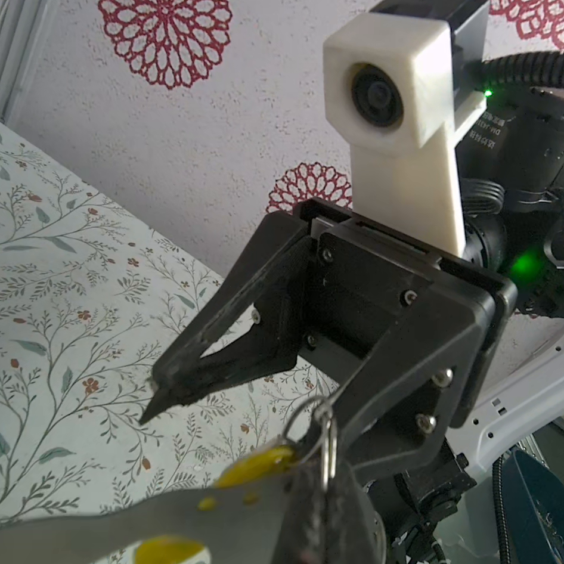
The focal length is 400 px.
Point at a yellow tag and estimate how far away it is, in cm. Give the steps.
Position in the image: (259, 460)
Endpoints: (218, 478), (294, 454)
Apparent size = √((294 - 218)² + (478 - 454)²) = 80 px
Actual size ≈ 2.2 cm
Distance = focal length · actual size / apparent size = 400 · 2.2 / 80 = 11.0 cm
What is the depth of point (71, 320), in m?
0.449
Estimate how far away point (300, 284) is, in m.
0.180
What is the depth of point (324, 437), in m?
0.101
